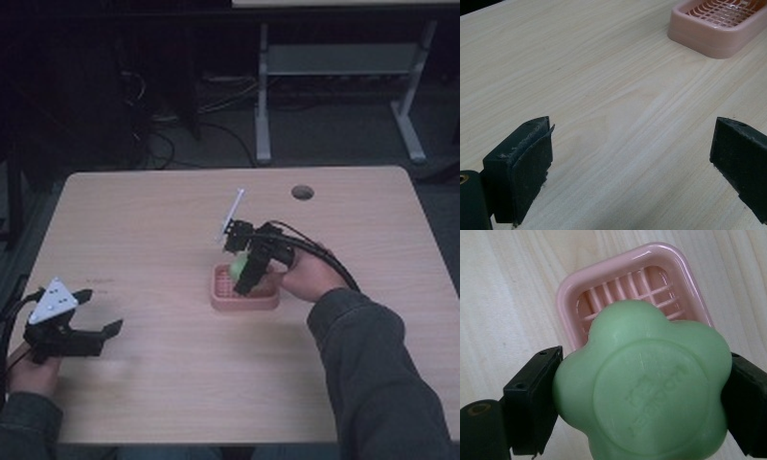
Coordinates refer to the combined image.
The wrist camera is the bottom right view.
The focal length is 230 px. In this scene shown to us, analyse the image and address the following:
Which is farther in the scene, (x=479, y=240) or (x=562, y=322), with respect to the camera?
(x=479, y=240)

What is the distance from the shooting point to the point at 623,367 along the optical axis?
0.218 ft

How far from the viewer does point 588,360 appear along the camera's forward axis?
0.071 m

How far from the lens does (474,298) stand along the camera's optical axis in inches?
6.43

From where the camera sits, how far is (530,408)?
0.218 feet

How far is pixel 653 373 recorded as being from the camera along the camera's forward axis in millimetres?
66

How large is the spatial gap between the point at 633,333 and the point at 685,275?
85 mm

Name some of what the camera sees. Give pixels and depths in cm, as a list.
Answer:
- wooden table [460, 298]: 16.3 cm

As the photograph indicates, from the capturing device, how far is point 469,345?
164mm

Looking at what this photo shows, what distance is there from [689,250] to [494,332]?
0.514 ft

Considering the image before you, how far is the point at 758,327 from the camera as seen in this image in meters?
0.170

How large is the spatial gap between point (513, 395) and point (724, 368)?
0.224 ft

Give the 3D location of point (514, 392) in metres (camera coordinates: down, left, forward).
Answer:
(0.014, 0.029, 0.065)

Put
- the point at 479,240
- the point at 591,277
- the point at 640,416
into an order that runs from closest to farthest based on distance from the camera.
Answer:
the point at 640,416, the point at 591,277, the point at 479,240

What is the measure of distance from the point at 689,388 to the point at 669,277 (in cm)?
9.1

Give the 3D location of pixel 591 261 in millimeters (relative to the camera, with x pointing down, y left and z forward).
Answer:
(-62, 17, 165)

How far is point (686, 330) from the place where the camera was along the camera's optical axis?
0.073 m

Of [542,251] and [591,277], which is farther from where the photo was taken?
[542,251]
